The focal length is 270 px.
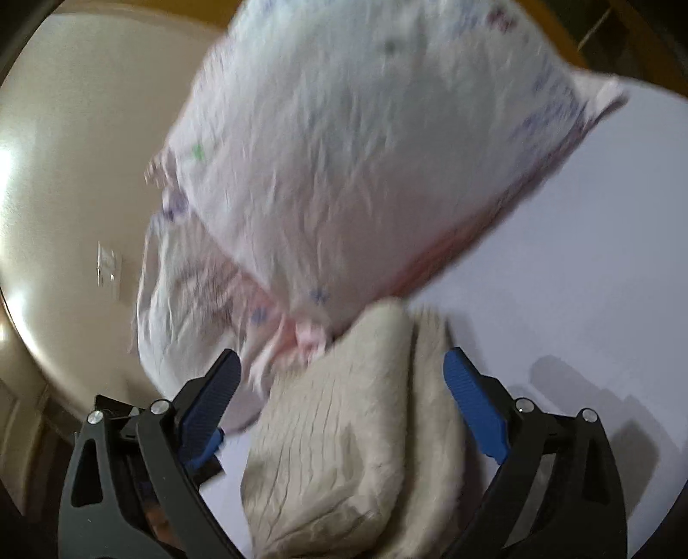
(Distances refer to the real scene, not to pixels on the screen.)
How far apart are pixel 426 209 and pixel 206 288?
0.963 feet

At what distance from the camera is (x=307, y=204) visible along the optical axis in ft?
0.80

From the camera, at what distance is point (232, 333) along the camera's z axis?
1.163ft

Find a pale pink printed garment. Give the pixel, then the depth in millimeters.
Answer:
(366, 151), 203 millimeters

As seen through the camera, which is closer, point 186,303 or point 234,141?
point 234,141

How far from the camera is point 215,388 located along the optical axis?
0.293 ft

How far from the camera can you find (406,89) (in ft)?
0.55

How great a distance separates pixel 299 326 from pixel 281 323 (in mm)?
27

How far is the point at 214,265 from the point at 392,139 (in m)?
0.27

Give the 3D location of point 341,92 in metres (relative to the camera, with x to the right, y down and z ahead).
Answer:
(0.002, -0.159, 0.177)

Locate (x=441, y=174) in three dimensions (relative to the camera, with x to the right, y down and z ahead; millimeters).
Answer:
(92, -100, 213)

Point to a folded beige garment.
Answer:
(344, 434)

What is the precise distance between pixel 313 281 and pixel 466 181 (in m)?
0.20

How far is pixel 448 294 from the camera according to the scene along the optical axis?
241 millimetres

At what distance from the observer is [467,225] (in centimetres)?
24.9

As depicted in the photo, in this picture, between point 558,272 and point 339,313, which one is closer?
point 558,272

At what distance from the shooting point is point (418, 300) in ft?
0.91

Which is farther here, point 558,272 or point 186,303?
point 186,303

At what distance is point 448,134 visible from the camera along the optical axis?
0.619 ft
